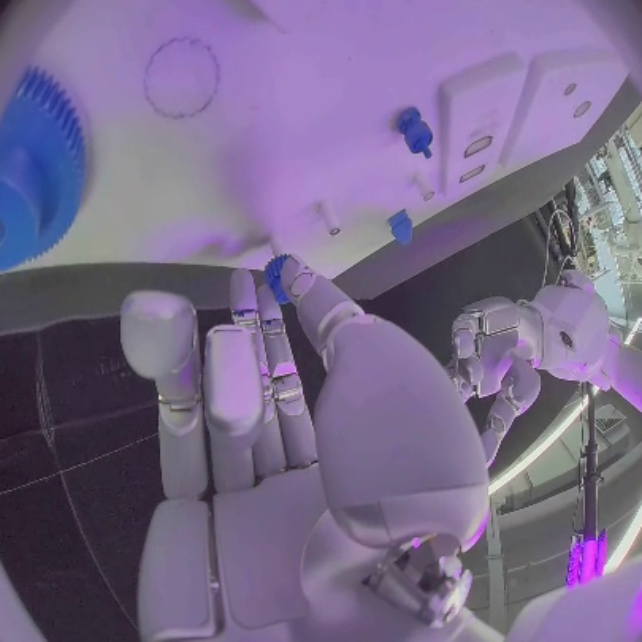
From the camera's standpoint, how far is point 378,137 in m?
0.099

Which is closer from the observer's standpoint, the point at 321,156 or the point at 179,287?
the point at 321,156

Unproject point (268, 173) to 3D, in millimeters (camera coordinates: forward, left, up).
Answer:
(97, 26, 59)

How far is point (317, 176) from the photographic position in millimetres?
113

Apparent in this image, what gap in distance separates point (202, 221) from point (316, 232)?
9.4 centimetres

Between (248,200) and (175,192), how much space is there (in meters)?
0.039

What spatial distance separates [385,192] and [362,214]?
1.04 inches

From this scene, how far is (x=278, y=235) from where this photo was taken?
0.497 feet

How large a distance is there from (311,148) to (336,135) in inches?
0.53

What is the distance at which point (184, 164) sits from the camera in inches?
2.69

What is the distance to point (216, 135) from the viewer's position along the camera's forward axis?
6.6 cm

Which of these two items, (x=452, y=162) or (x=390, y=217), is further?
(x=390, y=217)

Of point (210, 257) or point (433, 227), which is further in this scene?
point (433, 227)

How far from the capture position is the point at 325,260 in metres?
0.239

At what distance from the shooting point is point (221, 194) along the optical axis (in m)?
0.093

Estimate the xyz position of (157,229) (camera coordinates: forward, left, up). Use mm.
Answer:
(88, 84, 39)

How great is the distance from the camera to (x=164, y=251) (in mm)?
105
